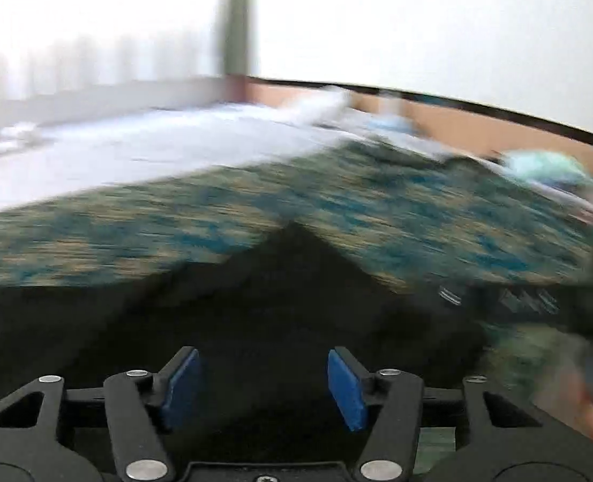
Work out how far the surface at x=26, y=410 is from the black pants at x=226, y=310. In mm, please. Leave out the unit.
227
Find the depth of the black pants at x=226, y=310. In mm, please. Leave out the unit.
300
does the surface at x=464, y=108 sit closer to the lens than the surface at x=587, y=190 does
no
